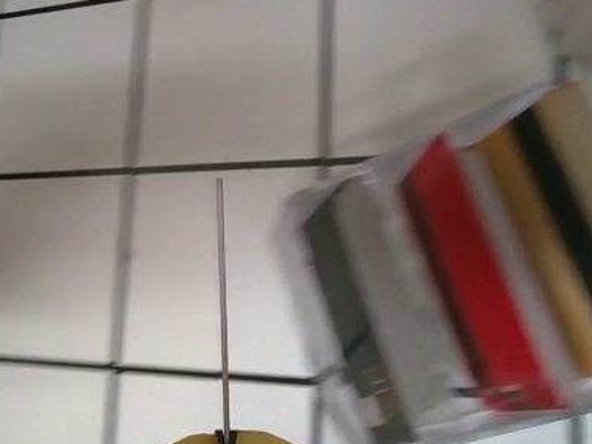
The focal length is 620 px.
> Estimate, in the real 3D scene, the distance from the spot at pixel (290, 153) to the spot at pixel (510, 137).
111 mm
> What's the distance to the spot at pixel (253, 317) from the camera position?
282 mm
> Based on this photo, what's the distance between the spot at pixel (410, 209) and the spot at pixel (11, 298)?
213 mm
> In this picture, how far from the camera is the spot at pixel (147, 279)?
297 mm
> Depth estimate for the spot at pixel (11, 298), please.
311 mm
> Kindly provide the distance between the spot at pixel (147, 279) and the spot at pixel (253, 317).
57 mm
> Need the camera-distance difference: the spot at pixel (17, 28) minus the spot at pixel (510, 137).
135 mm
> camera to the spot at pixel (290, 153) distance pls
295 mm
